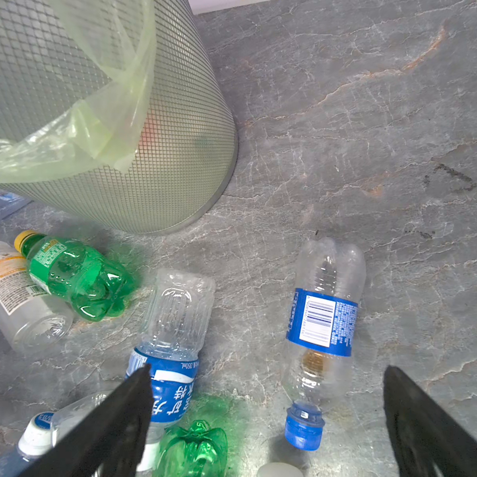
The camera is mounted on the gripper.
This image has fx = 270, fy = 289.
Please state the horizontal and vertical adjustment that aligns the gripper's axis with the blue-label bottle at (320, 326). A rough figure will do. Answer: right by 5 cm and down by 8 cm
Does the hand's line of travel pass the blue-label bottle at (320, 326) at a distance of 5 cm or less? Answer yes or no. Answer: no
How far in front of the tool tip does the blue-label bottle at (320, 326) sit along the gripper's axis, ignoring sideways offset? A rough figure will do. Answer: 10 cm
